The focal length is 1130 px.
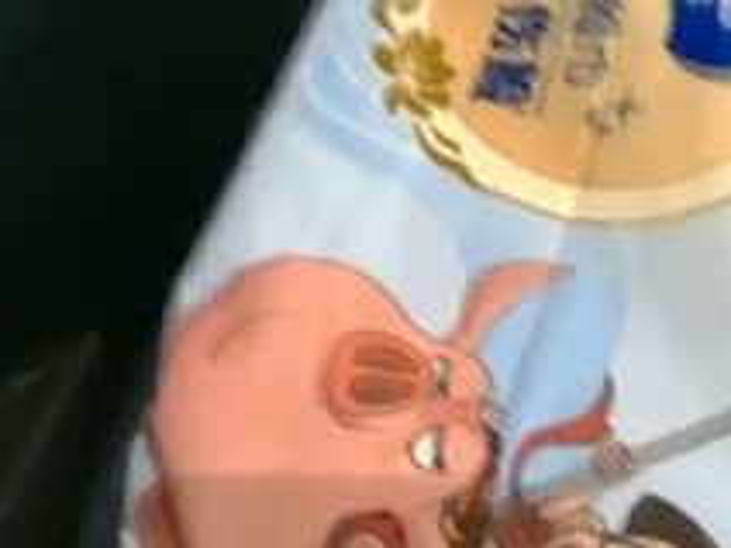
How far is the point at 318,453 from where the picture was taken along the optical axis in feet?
0.33

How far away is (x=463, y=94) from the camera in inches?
4.69

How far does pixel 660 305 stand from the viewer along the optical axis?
0.336ft

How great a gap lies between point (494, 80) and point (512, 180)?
0.040 ft

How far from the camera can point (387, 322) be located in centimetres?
10.7

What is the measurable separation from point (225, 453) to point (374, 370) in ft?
0.05

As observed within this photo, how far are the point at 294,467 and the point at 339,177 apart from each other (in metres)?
0.03

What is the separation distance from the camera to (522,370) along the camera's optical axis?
4.02 inches

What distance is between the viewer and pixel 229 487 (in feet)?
0.33

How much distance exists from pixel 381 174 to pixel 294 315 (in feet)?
0.06

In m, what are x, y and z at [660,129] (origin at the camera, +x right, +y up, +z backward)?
(0.028, 0.014, -0.110)

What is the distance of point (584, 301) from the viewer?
0.10m

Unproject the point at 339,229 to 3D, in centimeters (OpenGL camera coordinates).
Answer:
(-0.2, 0.4, -11.4)

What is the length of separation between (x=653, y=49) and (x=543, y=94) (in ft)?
0.04

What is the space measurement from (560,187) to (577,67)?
14 mm

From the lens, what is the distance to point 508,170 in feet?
0.37

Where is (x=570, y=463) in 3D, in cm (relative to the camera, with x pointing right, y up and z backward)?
(1.9, -1.7, -10.1)

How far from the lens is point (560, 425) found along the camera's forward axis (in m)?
0.10
